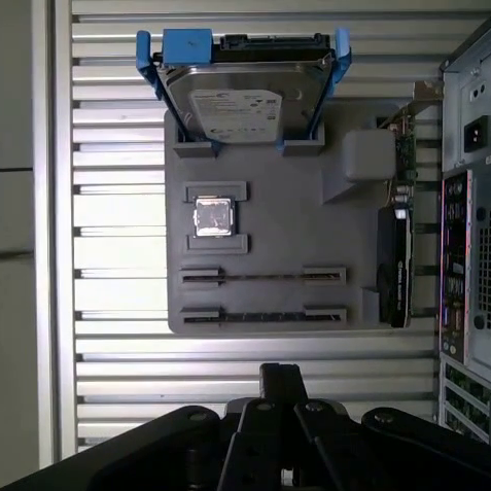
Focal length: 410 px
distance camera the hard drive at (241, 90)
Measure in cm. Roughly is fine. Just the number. 25
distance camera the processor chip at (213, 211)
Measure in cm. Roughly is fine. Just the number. 36
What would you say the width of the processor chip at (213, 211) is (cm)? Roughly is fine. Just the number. 3
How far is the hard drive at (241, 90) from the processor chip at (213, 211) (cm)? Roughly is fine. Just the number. 13
